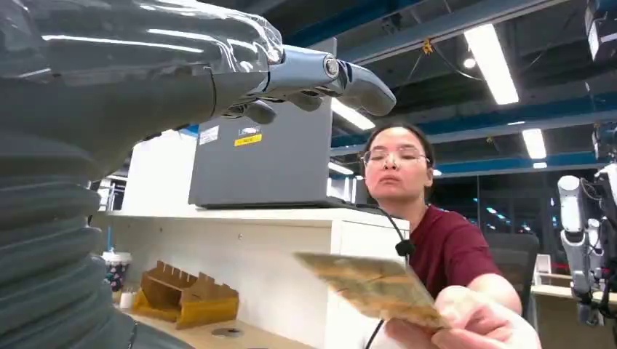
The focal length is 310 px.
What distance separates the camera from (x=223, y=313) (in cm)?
70.0

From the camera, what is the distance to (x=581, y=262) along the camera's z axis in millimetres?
1434

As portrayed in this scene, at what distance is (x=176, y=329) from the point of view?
2.050 feet

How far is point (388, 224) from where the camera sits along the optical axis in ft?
1.591

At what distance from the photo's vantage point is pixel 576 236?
1.464m
